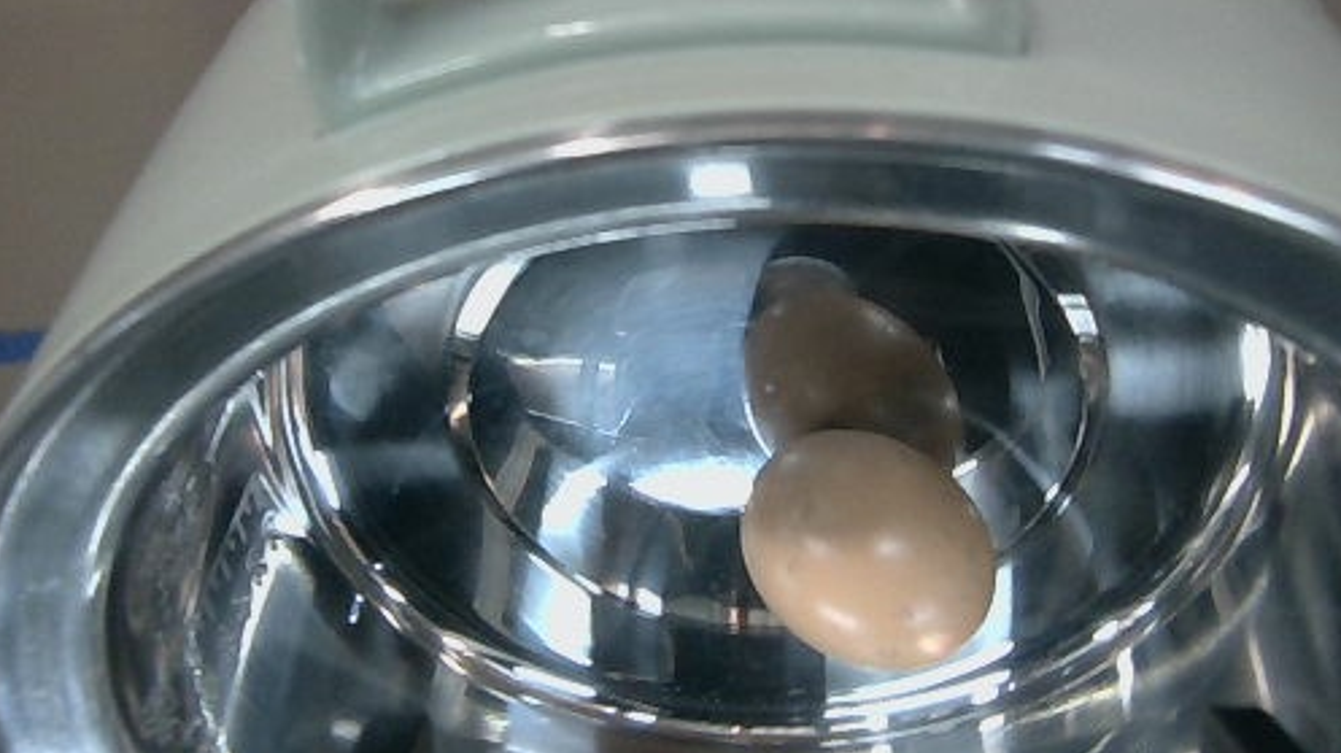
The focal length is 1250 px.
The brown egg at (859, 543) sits 23 centimeters from the camera.
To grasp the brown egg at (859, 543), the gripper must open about 5 centimeters.
